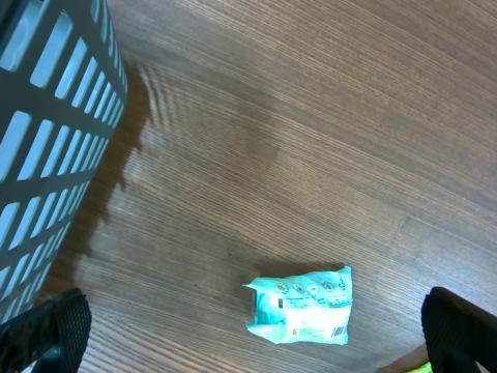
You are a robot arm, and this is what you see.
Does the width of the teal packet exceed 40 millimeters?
Yes
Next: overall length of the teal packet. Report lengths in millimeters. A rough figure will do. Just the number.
97
